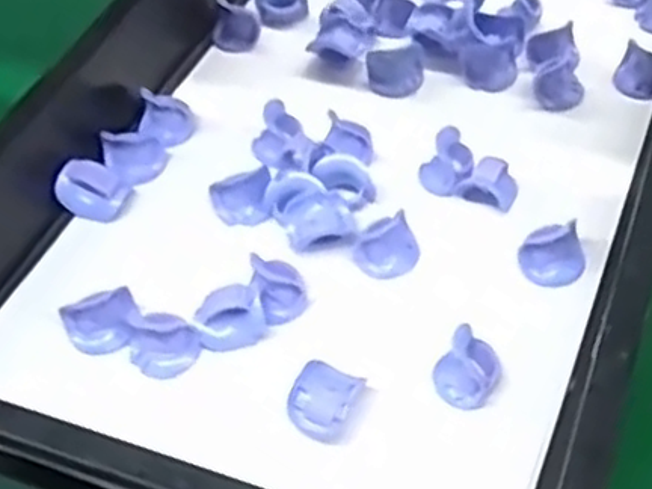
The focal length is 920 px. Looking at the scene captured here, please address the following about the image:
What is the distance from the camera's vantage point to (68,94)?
567 millimetres

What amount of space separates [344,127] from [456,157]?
0.071 metres

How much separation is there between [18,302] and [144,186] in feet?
0.335

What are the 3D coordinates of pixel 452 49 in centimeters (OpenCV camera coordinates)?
(8.8, -13.5, 63.0)

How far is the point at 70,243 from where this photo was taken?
577mm

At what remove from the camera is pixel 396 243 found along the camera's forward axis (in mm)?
521

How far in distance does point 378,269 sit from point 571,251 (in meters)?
0.109

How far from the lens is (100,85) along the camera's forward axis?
59.3 cm

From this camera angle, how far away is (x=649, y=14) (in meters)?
0.640

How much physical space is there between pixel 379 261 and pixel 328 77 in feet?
0.603

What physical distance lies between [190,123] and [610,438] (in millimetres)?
365

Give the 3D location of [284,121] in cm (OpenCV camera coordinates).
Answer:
(-2.6, -7.9, 59.5)

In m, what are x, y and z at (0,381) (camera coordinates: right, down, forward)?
(-0.181, 0.076, 0.539)

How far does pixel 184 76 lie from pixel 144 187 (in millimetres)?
109

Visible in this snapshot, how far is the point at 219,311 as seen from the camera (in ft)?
1.611

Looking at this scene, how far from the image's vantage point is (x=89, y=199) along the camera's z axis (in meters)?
0.568

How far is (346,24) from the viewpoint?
0.642 meters

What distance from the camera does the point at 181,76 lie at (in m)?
0.663
